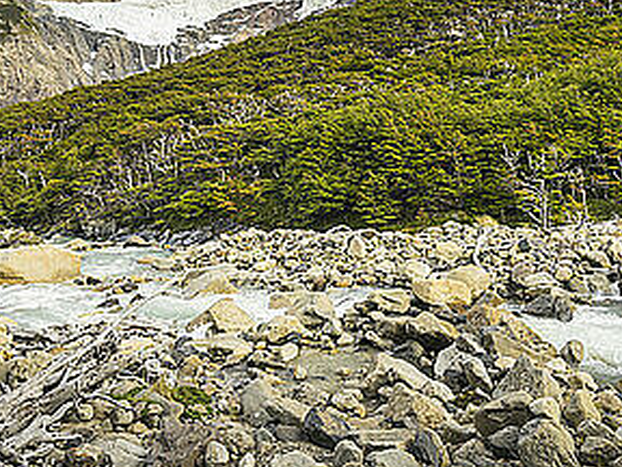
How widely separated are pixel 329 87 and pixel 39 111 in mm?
39210

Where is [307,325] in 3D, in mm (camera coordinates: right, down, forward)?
(-57, 1497, 10185)

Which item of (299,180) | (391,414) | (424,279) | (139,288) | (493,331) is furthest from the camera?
(299,180)

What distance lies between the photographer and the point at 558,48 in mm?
38634

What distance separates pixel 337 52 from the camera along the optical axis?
56081 mm

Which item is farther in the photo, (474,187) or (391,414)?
(474,187)

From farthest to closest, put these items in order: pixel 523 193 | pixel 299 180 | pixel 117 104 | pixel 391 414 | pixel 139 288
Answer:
pixel 117 104 → pixel 299 180 → pixel 523 193 → pixel 139 288 → pixel 391 414

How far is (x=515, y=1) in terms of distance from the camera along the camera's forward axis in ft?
184

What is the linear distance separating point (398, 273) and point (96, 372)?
8518mm

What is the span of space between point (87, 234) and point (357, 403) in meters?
28.7

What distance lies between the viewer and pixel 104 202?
34111 mm

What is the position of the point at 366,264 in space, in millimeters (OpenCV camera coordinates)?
(1351, 714, 14780)

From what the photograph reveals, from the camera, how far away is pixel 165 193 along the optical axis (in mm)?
30500

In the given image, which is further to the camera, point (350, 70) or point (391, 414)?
point (350, 70)

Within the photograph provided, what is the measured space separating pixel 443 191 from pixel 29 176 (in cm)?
3175

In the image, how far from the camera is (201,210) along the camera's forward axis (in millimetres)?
27771

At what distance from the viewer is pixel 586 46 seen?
37667mm

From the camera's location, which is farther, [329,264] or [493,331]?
[329,264]

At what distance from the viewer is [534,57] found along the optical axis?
122 ft

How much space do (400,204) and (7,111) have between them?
62760 millimetres

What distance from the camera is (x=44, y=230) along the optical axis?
116 ft

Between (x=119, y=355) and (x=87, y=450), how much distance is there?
1.72 metres

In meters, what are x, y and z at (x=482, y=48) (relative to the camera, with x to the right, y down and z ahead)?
(13.16, -14.22, 44.32)
